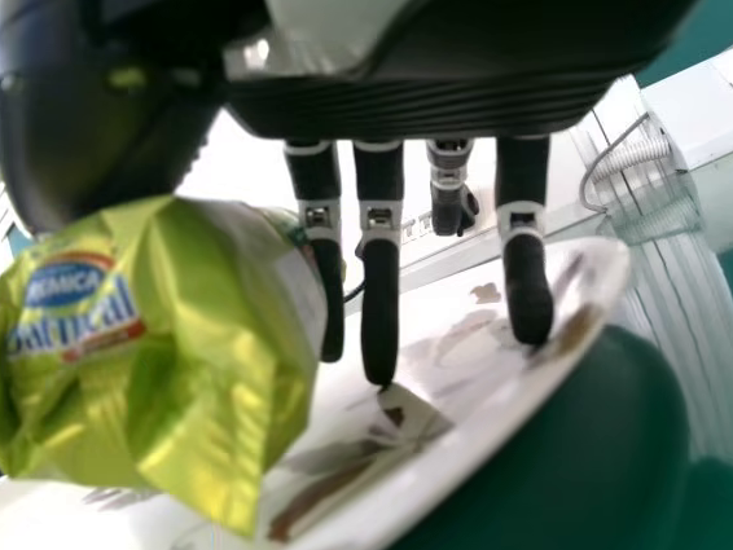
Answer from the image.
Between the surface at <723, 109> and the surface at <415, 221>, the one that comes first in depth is the surface at <723, 109>.
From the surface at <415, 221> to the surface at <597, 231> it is nine inches.
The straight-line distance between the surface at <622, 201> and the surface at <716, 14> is ten inches.
